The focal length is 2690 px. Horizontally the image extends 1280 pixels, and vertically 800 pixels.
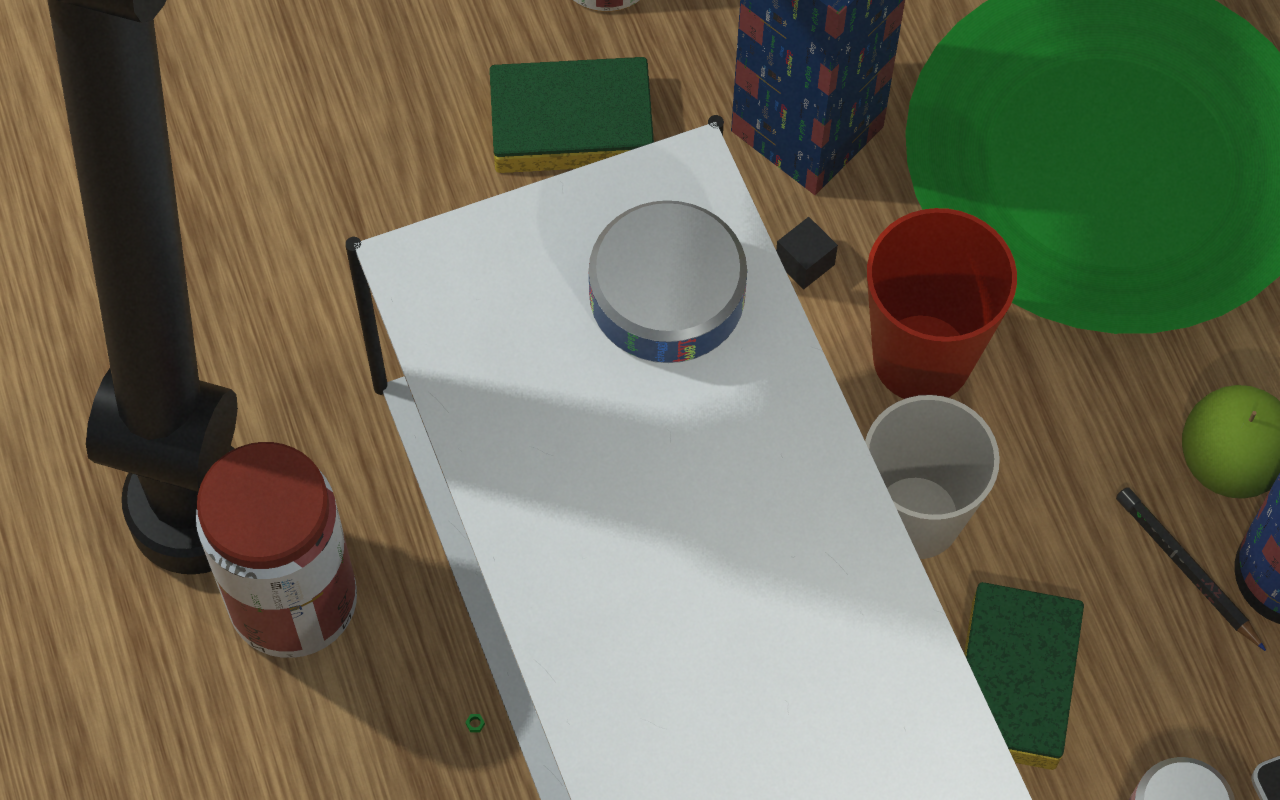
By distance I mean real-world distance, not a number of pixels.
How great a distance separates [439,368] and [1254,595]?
0.505 m

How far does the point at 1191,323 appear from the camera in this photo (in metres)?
1.649

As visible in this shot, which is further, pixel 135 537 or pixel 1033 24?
pixel 1033 24

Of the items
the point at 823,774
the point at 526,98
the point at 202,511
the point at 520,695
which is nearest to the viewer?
the point at 823,774

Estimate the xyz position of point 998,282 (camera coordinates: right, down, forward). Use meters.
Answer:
(0.212, -0.069, 1.588)

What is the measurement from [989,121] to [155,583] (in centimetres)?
60.2

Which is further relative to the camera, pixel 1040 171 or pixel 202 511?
pixel 1040 171

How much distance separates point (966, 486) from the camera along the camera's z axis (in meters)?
1.592

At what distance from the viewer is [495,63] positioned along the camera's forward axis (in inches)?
68.93

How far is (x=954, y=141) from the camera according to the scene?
1715 mm

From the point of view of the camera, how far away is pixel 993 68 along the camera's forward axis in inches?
68.47

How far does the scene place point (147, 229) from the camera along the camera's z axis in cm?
132.5

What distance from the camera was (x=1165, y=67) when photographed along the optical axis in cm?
174.6

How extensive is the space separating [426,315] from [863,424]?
12.44 inches

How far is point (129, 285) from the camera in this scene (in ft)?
4.450

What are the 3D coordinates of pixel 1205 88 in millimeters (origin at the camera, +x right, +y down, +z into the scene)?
(365, -201, 1738)

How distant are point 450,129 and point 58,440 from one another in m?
0.319
